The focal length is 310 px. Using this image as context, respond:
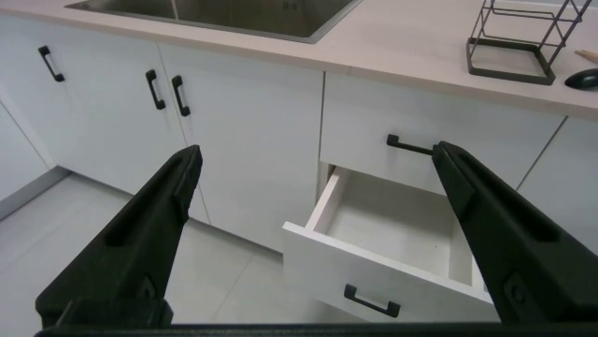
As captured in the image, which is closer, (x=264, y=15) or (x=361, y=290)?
(x=361, y=290)

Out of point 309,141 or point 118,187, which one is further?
point 118,187

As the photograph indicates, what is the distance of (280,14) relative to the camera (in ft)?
3.010

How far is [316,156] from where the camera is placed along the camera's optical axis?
2.194 feet

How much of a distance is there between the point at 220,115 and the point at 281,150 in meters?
0.165

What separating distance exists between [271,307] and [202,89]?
668 mm

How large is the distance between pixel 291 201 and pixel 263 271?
1.153 ft

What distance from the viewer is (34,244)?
1086mm

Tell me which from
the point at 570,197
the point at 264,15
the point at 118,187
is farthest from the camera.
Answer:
the point at 118,187

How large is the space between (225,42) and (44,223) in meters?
1.097

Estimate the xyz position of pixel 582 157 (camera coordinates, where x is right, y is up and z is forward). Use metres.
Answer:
(0.432, 0.027, 0.464)

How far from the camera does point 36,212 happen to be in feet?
3.889

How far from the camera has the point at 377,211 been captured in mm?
791

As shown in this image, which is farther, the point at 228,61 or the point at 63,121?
the point at 63,121

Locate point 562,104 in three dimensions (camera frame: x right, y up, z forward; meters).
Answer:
(0.361, 0.098, 0.416)

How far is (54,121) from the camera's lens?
1.028 m

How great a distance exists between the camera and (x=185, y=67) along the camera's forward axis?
25.83 inches

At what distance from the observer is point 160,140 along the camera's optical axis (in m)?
0.856

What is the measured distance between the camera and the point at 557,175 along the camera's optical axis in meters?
0.494

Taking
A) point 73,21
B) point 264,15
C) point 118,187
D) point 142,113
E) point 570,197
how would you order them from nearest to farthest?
point 570,197
point 73,21
point 142,113
point 264,15
point 118,187

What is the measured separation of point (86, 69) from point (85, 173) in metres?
0.549

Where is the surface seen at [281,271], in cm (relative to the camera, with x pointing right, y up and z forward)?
(-5.9, -32.2, 102.0)

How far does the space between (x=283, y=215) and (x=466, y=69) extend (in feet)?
1.815
